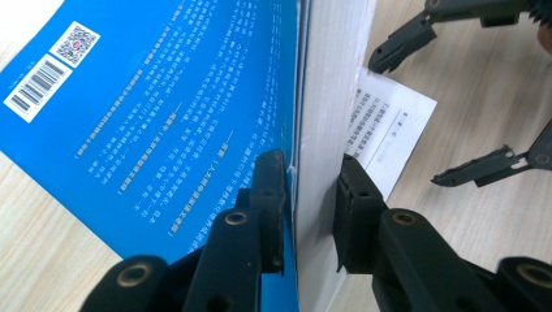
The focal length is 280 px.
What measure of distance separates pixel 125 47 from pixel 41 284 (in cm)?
17.6

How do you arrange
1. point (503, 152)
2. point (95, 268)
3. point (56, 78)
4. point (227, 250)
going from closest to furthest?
point (227, 250)
point (503, 152)
point (95, 268)
point (56, 78)

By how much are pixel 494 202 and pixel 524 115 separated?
7.3 cm

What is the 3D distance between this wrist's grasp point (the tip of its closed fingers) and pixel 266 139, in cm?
8.8

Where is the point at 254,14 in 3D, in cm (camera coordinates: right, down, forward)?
(-1.6, -10.9, 21.6)

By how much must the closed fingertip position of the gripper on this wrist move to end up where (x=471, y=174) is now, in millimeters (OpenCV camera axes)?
(96, 4, 38)

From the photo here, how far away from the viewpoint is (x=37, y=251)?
0.188m

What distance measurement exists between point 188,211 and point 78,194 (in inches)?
3.09

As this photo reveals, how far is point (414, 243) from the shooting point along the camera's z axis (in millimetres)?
61

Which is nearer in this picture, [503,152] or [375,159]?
[503,152]

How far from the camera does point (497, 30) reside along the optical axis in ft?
0.740

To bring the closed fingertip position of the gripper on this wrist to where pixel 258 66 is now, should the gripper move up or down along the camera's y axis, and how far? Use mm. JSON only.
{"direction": "up", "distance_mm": 72}

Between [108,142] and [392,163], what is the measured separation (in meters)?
0.202

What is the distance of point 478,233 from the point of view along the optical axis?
19.3cm

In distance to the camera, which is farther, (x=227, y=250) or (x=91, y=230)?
(x=91, y=230)

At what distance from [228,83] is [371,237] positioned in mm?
163

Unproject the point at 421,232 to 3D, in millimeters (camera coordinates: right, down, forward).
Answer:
(34, 18, 64)

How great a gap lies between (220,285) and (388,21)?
0.801 ft

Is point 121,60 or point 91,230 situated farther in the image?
point 121,60

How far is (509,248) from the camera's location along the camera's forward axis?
7.50 inches

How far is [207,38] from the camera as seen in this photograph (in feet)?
0.708

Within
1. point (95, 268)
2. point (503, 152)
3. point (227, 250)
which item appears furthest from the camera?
point (95, 268)

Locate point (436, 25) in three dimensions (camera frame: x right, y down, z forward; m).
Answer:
(0.131, -0.106, 0.226)

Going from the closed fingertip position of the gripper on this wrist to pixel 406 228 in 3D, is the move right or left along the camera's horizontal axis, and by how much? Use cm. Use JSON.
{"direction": "right", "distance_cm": 2.0}

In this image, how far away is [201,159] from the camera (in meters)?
0.198

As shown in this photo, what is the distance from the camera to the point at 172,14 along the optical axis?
0.727 feet

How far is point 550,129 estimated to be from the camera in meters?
0.134
